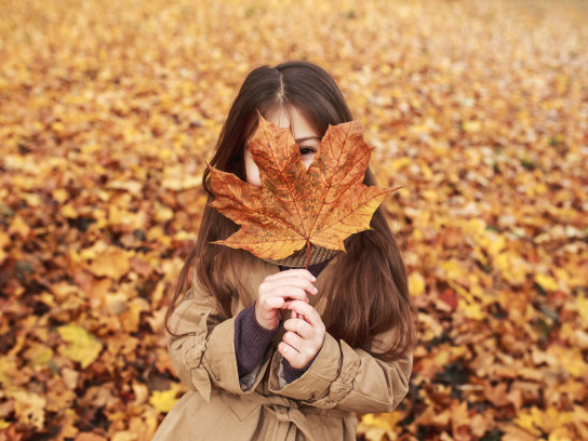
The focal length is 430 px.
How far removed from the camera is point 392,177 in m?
3.66

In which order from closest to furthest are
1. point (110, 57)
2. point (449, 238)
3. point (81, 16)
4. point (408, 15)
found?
1. point (449, 238)
2. point (110, 57)
3. point (81, 16)
4. point (408, 15)

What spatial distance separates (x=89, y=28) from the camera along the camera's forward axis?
6.03 meters

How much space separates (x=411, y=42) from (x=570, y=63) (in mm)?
2477

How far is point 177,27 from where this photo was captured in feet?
21.1

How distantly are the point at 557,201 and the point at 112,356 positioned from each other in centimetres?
352

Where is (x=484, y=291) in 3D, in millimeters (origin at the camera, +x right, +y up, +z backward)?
(1211, -449, -2720)

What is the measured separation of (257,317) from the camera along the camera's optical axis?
115 cm

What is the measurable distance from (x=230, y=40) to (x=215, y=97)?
1957 millimetres

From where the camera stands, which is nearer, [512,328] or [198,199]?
[512,328]

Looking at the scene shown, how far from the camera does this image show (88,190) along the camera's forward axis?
304 centimetres

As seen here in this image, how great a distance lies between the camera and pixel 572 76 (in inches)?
241

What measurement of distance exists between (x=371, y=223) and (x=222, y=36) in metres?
5.65

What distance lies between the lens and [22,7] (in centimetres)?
645

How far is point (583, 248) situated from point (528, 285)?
0.72 metres

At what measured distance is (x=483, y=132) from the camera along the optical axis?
444 centimetres

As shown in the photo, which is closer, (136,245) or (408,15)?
(136,245)

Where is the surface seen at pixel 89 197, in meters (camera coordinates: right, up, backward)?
(-1.43, 0.16, -2.99)

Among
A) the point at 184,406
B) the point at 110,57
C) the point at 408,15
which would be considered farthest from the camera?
the point at 408,15

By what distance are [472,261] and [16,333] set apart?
2.74m

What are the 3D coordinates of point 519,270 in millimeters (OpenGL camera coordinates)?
(1506, -336, -2864)

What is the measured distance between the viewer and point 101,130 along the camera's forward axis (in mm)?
3811

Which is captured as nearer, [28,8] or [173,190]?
[173,190]
